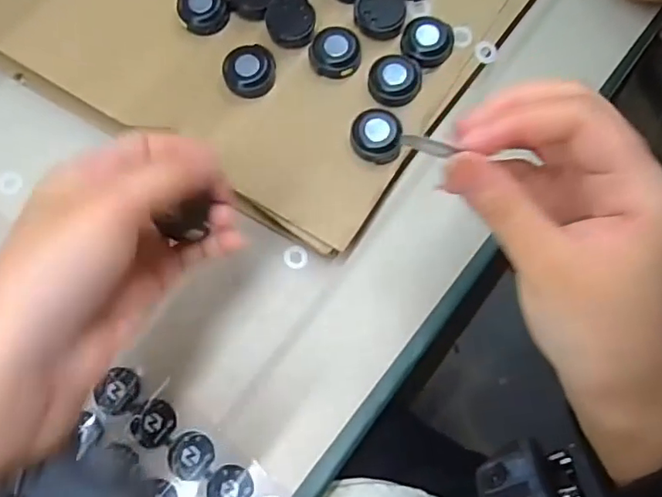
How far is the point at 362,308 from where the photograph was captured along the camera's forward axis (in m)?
0.31

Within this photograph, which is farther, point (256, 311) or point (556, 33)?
point (556, 33)

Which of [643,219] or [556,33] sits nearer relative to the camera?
[643,219]

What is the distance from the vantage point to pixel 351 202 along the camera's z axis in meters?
0.31

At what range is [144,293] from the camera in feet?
0.73

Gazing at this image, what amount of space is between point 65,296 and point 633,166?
17.9 cm

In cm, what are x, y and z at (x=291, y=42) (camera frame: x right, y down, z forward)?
(-2.4, -12.4, 32.5)

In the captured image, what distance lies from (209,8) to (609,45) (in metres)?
0.26

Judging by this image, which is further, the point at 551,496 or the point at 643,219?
the point at 551,496

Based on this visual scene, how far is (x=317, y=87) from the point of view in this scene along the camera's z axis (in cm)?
32.2

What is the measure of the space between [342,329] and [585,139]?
0.592 feet

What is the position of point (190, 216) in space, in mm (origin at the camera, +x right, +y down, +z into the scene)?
(-59, -13, 230)

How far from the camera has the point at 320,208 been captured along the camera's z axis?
307 mm

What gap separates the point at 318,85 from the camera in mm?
323

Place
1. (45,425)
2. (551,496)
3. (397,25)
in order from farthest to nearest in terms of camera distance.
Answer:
(397,25), (551,496), (45,425)

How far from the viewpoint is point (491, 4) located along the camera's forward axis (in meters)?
0.34

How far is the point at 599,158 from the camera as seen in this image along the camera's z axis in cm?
16.2

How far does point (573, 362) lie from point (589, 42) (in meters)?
0.26

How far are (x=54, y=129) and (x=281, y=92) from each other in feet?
0.48

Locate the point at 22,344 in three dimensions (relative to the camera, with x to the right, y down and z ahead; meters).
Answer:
(-0.095, 0.030, 0.173)

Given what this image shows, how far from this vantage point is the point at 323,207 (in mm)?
307

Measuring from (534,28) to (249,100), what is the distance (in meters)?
0.19

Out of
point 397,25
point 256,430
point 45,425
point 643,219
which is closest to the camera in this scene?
point 643,219
